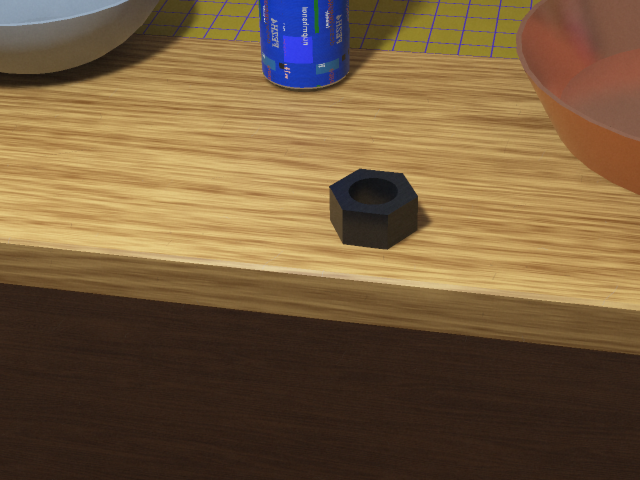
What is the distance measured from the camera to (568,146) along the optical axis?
2.156ft

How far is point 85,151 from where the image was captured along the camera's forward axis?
67.6 cm

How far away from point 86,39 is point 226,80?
8.7 cm

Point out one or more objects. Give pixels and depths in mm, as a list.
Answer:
- nut (373,219): 584 mm

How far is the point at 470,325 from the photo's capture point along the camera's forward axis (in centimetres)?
57.8

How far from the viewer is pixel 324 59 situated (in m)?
0.714

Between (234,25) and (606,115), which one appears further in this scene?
(234,25)

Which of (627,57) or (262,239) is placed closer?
(262,239)

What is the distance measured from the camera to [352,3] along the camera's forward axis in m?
0.829

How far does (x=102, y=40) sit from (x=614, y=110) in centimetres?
29.9

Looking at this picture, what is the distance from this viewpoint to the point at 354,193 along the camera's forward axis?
609 mm

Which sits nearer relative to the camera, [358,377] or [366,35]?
[366,35]

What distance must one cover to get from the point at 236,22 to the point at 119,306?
0.890 metres

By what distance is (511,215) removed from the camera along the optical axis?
615 mm

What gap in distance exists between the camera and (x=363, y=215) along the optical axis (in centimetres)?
58.5

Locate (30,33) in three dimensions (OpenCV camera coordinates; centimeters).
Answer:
(-16.3, -11.6, 69.0)

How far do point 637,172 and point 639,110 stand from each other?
0.094 meters

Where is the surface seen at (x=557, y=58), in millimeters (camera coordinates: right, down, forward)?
(139, -106, 715)
